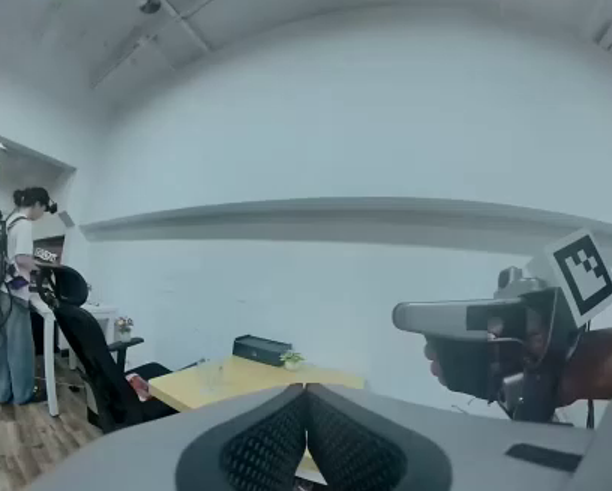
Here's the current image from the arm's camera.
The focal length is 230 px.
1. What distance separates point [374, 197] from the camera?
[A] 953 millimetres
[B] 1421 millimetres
[A] 953 millimetres
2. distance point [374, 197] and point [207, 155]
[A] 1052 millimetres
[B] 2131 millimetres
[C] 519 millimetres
[A] 1052 millimetres
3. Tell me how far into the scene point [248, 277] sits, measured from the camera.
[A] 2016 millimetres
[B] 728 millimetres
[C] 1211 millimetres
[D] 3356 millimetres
[C] 1211 millimetres
